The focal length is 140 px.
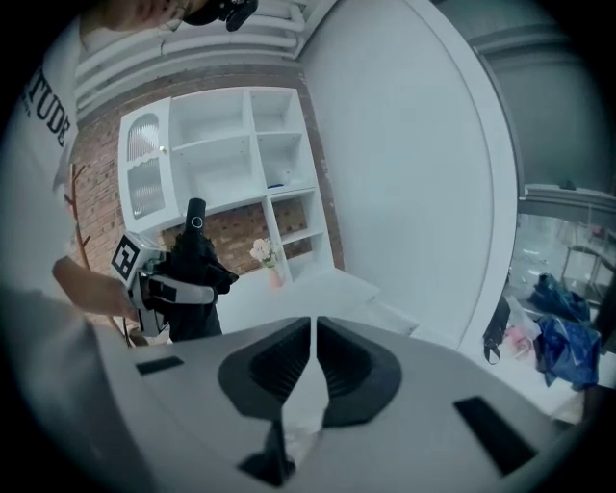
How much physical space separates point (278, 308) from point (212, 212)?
610 millimetres

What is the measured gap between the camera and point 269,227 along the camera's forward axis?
2.700 feet

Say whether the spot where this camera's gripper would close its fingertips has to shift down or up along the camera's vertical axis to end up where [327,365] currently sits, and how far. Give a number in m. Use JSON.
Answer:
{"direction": "down", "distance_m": 0.030}

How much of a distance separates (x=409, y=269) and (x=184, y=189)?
1.373 metres

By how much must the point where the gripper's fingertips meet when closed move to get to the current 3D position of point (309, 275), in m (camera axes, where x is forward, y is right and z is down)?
(0.754, -0.019, 0.114)

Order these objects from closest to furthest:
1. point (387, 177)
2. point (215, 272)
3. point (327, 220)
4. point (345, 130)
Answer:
point (215, 272) < point (387, 177) < point (345, 130) < point (327, 220)

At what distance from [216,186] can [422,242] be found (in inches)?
46.51

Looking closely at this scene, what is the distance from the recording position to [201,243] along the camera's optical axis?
0.650ft

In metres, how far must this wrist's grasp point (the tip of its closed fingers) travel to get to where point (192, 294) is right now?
0.167

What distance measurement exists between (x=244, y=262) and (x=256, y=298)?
1.062 feet

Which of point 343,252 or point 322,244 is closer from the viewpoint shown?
point 322,244

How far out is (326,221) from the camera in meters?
1.203

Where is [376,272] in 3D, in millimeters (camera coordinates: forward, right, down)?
(1008, 458, 175)

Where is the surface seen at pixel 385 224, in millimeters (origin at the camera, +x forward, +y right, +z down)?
(825, 433, -140)

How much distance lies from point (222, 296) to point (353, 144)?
4.057 feet

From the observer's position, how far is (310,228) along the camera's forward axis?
0.966m

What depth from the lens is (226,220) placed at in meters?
0.848

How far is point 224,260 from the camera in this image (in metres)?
0.882

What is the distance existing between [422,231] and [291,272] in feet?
2.544

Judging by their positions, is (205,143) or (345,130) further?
(345,130)

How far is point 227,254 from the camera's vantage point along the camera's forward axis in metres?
0.885

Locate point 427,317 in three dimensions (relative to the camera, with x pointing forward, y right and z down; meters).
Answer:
(0.706, 0.694, 0.422)

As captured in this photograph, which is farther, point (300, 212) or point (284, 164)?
point (300, 212)

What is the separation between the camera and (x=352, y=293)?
63.7 cm

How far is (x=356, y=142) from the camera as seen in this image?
30.79 inches

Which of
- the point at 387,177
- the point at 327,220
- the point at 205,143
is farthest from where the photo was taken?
the point at 327,220

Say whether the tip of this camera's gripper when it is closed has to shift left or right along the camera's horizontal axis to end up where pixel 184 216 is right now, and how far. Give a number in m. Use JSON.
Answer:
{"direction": "left", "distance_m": 0.557}
